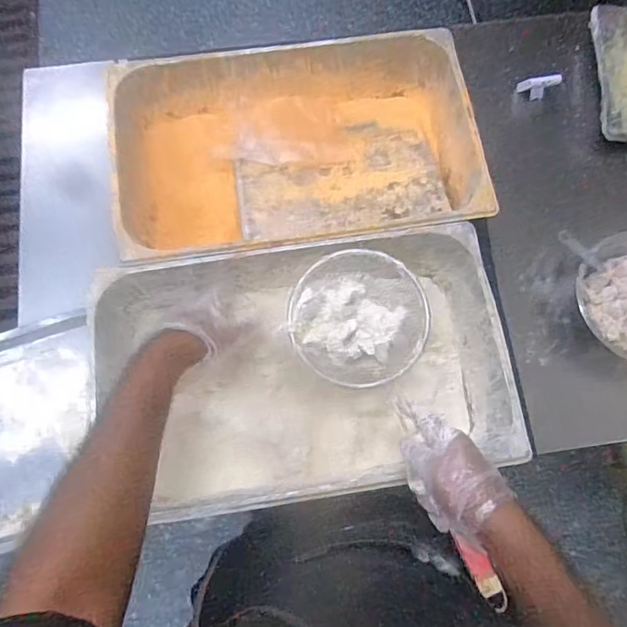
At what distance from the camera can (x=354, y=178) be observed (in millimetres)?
793

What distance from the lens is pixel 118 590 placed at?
0.403 m

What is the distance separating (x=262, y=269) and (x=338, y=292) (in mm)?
134

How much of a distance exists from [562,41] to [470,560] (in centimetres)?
95.2

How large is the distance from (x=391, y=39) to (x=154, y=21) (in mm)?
1638

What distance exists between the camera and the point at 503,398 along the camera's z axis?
2.007ft

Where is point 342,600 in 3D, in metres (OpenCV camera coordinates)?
(0.026, 0.259, 0.436)

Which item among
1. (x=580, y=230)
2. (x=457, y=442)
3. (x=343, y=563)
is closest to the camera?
(x=343, y=563)

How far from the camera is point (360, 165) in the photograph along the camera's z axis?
0.805m

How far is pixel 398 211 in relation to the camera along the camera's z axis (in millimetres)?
763

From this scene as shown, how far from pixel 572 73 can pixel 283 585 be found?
39.36 inches

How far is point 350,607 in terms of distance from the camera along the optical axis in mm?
433

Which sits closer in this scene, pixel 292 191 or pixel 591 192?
pixel 292 191

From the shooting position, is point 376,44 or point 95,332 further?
point 376,44

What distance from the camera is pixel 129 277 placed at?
25.92 inches

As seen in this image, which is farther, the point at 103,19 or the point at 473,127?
the point at 103,19

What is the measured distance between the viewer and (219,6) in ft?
6.489

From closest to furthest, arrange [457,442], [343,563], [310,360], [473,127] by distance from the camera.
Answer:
[343,563] < [457,442] < [310,360] < [473,127]

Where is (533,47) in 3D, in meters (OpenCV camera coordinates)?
(0.428, -0.515, 0.944)

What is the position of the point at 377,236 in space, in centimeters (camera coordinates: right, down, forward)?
(8.9, -10.5, 67.0)

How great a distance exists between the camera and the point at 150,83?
29.56 inches

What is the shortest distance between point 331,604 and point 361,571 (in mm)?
42

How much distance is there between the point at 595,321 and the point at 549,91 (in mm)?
476
